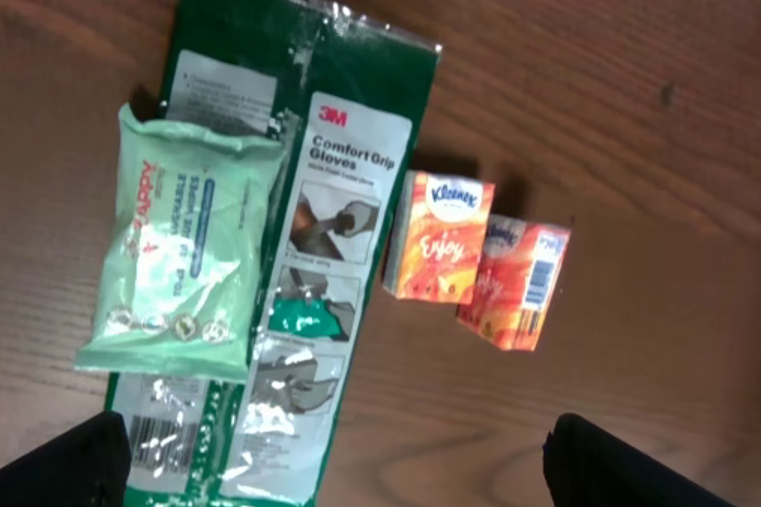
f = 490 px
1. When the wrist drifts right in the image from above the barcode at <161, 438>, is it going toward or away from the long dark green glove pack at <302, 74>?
toward
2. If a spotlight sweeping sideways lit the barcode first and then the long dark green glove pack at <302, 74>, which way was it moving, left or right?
right
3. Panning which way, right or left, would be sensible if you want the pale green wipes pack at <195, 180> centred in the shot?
left
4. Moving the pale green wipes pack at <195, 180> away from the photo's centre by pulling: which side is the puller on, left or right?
left
